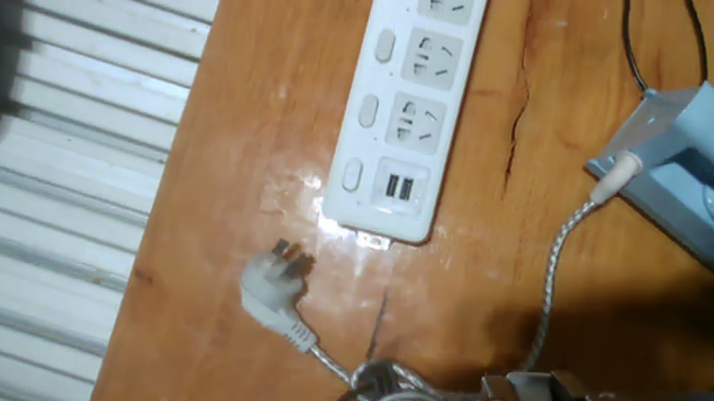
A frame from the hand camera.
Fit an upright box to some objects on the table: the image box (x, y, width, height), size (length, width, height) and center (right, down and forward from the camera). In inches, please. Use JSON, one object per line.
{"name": "white power plug", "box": [241, 240, 77, 113], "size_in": [2.6, 1.4, 1.3], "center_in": [-1.8, 2.3, 14.7]}

